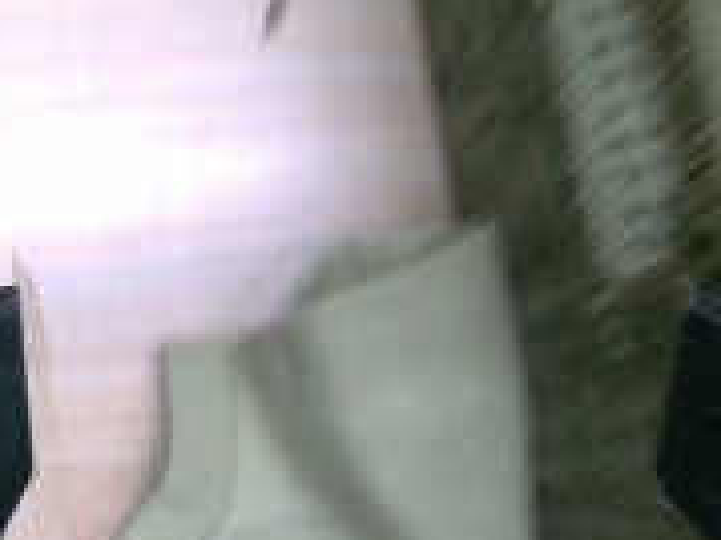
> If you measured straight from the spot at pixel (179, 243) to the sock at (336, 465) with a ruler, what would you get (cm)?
7.6 centimeters
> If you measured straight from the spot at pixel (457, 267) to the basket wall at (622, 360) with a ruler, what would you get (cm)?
5.1 centimeters
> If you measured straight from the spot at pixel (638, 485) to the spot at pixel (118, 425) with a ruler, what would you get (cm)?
12.7 centimeters
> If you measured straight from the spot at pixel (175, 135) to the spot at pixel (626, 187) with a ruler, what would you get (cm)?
12.7 centimeters
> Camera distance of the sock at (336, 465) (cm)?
20.5 centimeters
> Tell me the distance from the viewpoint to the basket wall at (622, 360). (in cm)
17.4 centimeters
